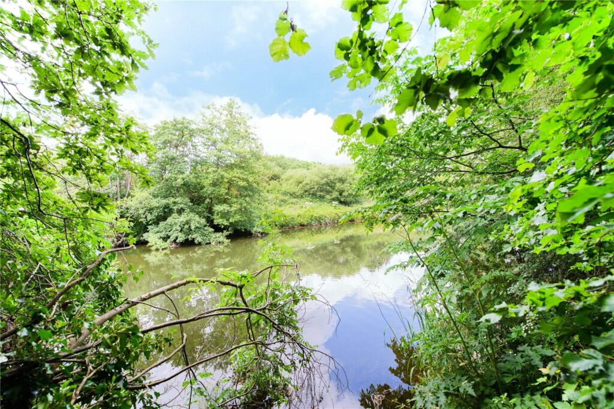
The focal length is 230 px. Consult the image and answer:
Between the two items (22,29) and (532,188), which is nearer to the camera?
(532,188)

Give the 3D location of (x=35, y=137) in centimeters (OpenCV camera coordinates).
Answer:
(-178, -44, 150)

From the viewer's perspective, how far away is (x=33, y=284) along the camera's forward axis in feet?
4.46

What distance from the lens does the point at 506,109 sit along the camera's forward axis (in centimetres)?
212

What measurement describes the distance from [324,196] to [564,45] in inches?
994

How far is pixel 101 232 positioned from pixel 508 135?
4.88 meters

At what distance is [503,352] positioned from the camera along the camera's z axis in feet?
7.25

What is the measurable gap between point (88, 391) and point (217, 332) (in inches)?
131

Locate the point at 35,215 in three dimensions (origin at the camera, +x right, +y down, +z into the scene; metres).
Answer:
(-1.64, 0.07, 1.38)

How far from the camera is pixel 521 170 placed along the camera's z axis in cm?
124

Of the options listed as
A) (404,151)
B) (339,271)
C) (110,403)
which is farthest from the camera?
(339,271)

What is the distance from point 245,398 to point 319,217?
17.2m

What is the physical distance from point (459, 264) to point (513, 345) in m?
1.26

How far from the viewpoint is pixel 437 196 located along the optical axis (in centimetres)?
202

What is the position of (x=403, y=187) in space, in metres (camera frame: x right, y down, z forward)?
(1.19, -0.22, 2.83)

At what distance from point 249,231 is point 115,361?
1543cm

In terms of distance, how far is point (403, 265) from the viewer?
261 centimetres

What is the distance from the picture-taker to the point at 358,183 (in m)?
3.43

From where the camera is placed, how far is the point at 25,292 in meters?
1.23

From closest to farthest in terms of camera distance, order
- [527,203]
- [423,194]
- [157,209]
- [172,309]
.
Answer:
[527,203]
[423,194]
[172,309]
[157,209]

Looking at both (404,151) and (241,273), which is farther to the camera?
(404,151)

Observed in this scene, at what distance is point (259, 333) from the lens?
2492 millimetres
